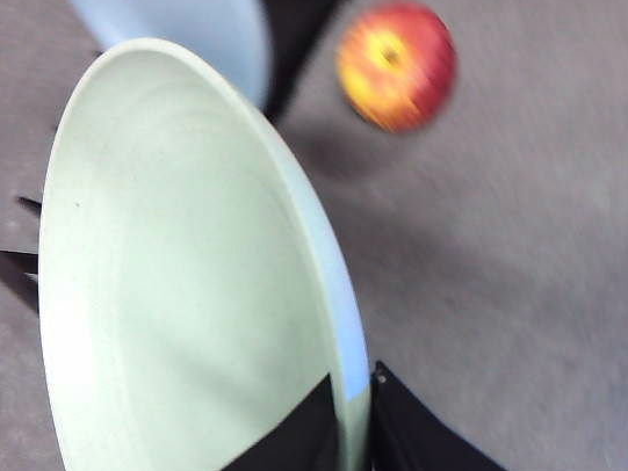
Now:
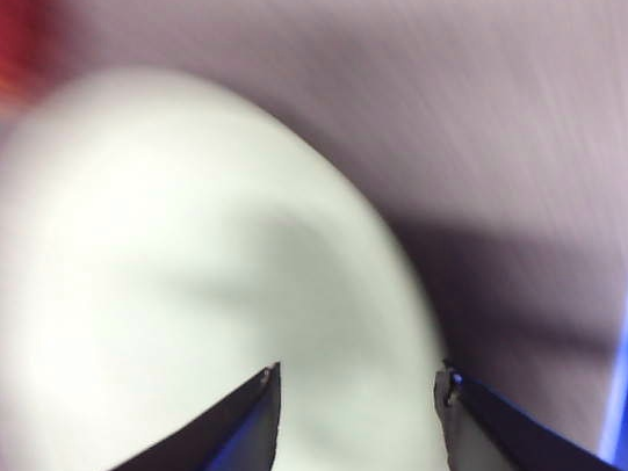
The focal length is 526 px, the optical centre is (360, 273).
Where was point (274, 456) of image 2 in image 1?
on the gripper
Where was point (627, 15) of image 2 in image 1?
out of view
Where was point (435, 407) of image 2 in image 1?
on the gripper
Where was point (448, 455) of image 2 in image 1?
on the gripper
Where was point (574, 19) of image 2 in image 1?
out of view
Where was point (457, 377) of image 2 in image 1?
on the gripper
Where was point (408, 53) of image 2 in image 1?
out of view
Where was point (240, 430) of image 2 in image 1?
on the gripper
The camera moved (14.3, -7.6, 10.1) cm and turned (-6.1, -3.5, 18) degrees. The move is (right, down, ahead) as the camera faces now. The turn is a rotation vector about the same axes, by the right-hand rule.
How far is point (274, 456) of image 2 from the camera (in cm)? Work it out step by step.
Match in image 1: it moves with the camera, so can't triangulate
Depth ≈ 9.0 cm
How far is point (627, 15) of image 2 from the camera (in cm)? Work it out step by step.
Match in image 1: out of view, so can't triangulate
Depth ≈ 14.6 cm
